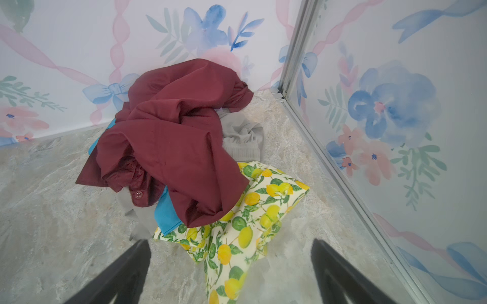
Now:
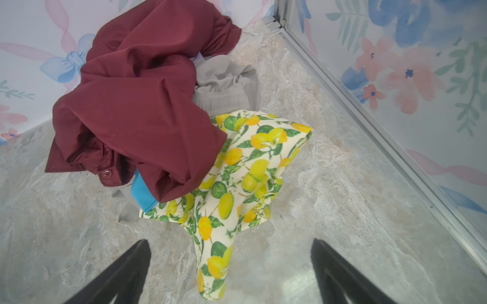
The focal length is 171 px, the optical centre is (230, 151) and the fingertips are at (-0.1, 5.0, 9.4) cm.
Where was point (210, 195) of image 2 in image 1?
[231, 227]
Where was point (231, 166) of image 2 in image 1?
[251, 206]
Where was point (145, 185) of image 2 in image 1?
[174, 210]
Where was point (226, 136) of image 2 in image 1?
[248, 182]
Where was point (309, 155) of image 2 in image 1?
[301, 205]
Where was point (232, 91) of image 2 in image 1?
[249, 145]
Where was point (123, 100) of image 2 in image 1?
[173, 140]
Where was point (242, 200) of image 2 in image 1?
[260, 234]
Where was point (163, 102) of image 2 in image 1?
[205, 149]
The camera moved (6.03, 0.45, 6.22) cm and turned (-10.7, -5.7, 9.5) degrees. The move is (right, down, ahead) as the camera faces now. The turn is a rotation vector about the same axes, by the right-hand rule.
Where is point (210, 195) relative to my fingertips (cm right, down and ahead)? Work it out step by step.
In image 1: (231, 227)
Lens distortion: small
With the camera's turn undone = (231, 227) rotated by (10.7, 5.7, -9.5) degrees = (257, 189)
Shift in x = 257 - 210 = 47 px
Pixels from centre = 257 - 230 = 27 px
Depth = (focal length · move right - pixels from centre · move ahead) / shift = (171 · 6.03 - 27 · 6.22) / 47 = (1031.13 - 167.94) / 47 = 863.19 / 47 = 18.4 cm
Right of the camera ≈ -2.2 cm
Down from the camera ≈ 4.5 cm
From the fingertips = (right, down, depth) - fingertips = (-2.2, 4.5, 18.4) - (-0.1, 5.0, 9.4) = (-2.1, -0.5, 9.0) cm
Would closing now pinch that exact spot? no
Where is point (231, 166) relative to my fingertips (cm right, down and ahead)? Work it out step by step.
In image 1: (251, 206)
Lens distortion: small
With the camera's turn undone = (251, 206) rotated by (10.7, 5.7, -9.5) degrees = (273, 168)
Shift in x = 273 - 231 = 42 px
Pixels from centre = 273 - 230 = 43 px
Depth = (focal length · move right - pixels from centre · move ahead) / shift = (171 · 6.03 - 43 · 6.22) / 42 = (1031.13 - 267.46) / 42 = 763.67 / 42 = 18.2 cm
Right of the camera = (x - centre x) · depth / focal length = (231 - 230) · 18.2 / 171 = 0.1 cm
Down from the camera = (y - centre y) · depth / focal length = (166 - 151) · 18.2 / 171 = 1.6 cm
From the fingertips = (right, down, depth) - fingertips = (0.1, 1.6, 18.2) - (-0.1, 5.0, 9.4) = (0.2, -3.4, 8.8) cm
Would closing now pinch that exact spot? no
